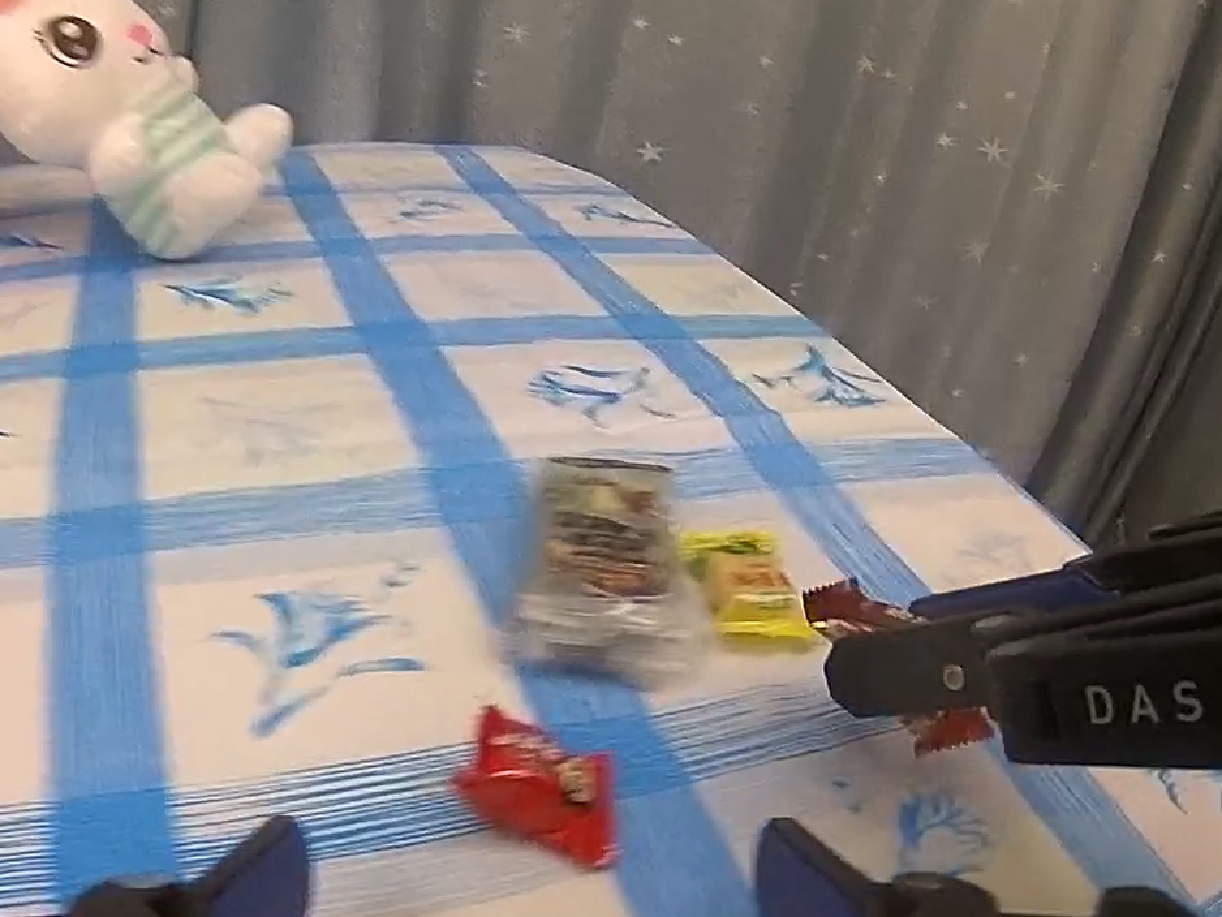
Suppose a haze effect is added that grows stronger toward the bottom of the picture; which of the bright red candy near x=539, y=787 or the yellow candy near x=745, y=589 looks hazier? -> The bright red candy
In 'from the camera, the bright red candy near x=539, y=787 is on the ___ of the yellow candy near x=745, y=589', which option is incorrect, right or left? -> Right
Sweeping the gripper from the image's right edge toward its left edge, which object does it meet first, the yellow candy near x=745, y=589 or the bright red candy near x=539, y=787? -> The yellow candy
